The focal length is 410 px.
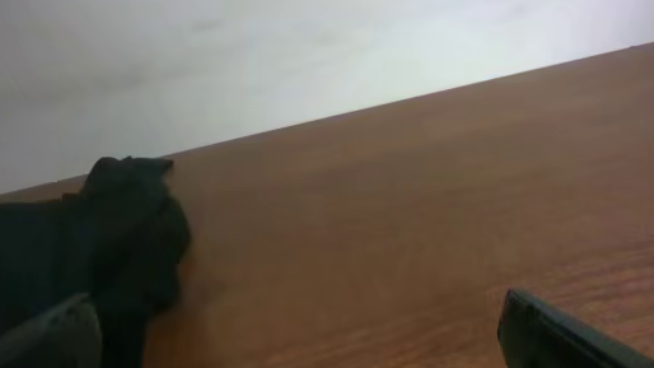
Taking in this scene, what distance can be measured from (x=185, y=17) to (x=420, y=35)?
32.9cm

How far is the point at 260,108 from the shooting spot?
0.605 meters

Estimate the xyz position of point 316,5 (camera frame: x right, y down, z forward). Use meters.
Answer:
(-0.015, -0.241, 0.548)

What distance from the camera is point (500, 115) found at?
0.546 m

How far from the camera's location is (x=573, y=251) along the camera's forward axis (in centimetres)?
33.3

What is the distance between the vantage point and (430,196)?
0.420 m

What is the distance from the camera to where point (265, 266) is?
1.199 feet

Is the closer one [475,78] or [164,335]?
[164,335]

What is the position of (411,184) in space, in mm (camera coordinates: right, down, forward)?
(88, 0, 442)

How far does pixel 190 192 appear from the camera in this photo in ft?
1.608

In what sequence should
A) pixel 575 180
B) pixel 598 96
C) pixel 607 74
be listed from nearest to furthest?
pixel 575 180
pixel 598 96
pixel 607 74

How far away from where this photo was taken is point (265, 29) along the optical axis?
21.67 inches

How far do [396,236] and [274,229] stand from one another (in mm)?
118

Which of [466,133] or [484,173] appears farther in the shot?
[466,133]

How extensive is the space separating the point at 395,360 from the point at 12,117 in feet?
1.930

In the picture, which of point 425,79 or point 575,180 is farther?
point 425,79

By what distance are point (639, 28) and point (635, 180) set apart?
1.341ft

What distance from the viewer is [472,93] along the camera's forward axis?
61.8 cm

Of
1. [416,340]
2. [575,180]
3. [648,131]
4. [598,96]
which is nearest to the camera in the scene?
[416,340]

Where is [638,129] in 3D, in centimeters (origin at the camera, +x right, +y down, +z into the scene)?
(34.3, -6.1, 47.0)

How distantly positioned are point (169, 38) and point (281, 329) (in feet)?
1.361

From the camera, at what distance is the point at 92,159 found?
0.594 metres

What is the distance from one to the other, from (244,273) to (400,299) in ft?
0.443
